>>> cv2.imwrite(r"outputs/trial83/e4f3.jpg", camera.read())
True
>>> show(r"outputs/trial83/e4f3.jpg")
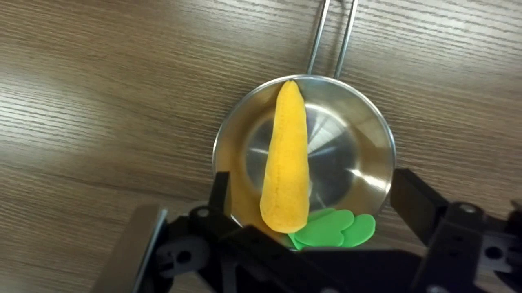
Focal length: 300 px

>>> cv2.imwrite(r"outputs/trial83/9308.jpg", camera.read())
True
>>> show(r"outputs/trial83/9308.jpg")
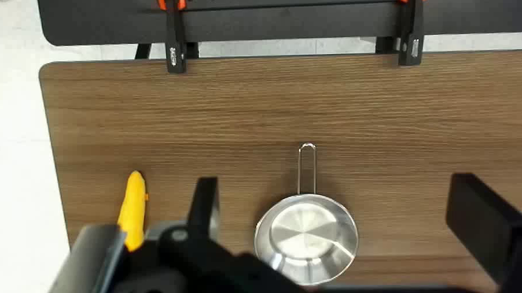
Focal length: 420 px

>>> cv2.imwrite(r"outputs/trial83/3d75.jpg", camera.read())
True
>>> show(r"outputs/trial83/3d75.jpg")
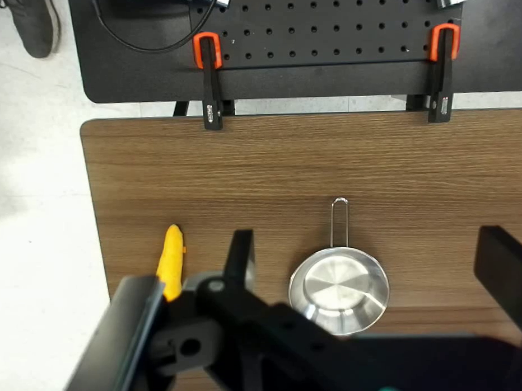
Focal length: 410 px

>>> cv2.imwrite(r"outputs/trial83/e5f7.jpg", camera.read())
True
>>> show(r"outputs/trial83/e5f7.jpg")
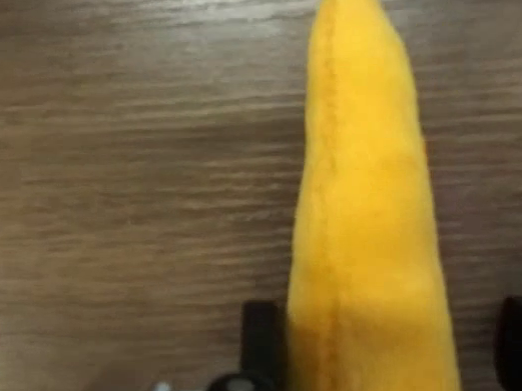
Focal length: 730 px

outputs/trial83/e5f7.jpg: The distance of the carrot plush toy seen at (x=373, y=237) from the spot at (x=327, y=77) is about 3.5cm.
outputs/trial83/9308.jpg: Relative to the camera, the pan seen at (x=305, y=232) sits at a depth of 57.6cm.
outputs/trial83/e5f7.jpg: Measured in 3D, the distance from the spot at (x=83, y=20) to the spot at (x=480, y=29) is 9.1cm.
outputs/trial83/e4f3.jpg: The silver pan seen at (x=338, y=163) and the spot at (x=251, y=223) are 8.7cm apart.
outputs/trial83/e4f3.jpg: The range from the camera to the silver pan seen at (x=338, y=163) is 24.8cm.
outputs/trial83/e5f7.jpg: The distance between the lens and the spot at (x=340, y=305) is 14.2cm.
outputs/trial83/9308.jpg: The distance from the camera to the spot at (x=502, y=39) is 100.9cm.
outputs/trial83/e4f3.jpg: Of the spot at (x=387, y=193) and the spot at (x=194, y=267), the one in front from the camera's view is the spot at (x=194, y=267).
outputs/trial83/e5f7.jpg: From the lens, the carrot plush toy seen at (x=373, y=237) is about 14.5cm away.
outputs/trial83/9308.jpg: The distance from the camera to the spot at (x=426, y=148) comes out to 53.1cm.
